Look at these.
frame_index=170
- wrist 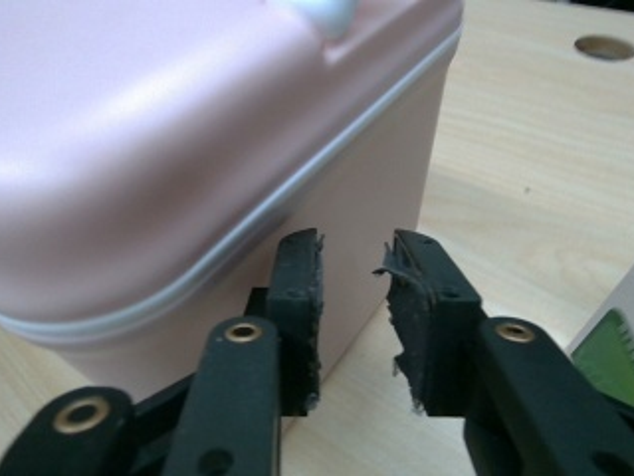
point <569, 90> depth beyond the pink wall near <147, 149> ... 259 millimetres.
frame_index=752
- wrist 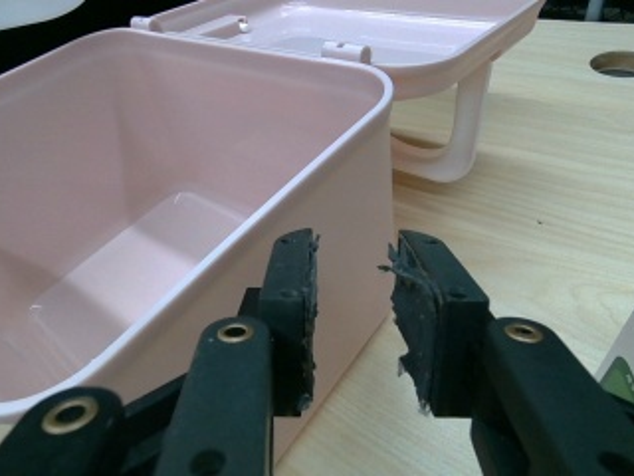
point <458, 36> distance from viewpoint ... 268 millimetres.
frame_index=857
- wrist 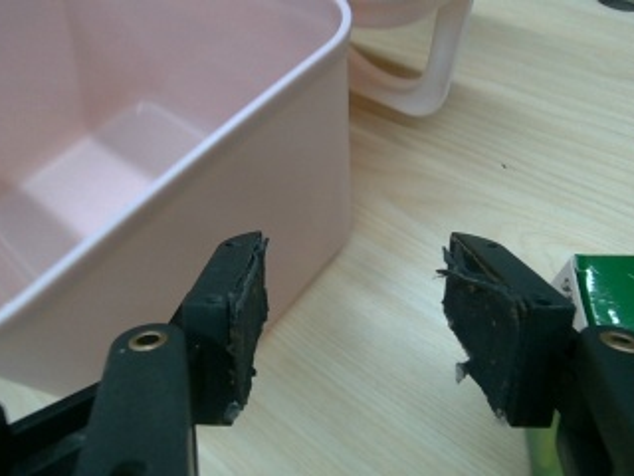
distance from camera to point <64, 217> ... 271 millimetres.
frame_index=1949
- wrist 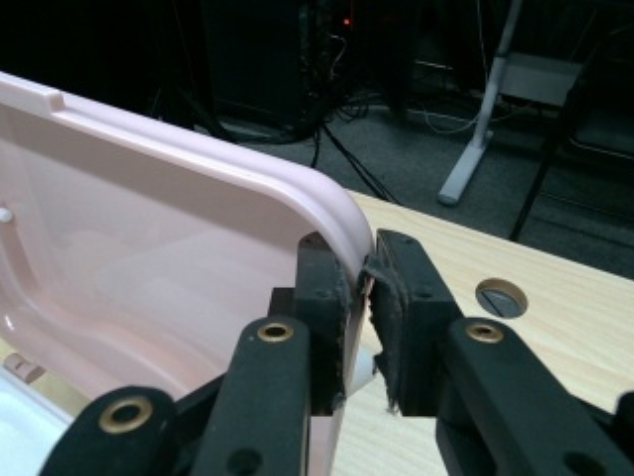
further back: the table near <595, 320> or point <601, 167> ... Point <601, 167>.
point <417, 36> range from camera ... 1381 millimetres.
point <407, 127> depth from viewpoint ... 1832 millimetres.
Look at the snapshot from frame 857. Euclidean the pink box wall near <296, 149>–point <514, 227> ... 148 millimetres.
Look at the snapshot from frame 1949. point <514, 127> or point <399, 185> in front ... Point <399, 185>.
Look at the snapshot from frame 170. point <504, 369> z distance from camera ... 61 millimetres.
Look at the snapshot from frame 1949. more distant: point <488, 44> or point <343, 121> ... Point <343, 121>.
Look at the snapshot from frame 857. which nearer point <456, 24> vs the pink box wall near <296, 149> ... The pink box wall near <296, 149>.
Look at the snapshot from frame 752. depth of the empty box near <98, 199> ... 296 millimetres.
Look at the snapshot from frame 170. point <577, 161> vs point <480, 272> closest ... Point <480, 272>.
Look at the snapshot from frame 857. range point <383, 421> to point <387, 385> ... 16 millimetres.
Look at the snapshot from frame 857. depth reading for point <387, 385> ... 198 millimetres.
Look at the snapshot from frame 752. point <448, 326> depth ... 72 millimetres.
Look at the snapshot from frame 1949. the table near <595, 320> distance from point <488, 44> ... 1496 millimetres.
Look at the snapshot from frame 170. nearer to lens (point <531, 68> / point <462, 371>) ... Point <462, 371>.
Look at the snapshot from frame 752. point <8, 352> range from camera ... 250 millimetres.
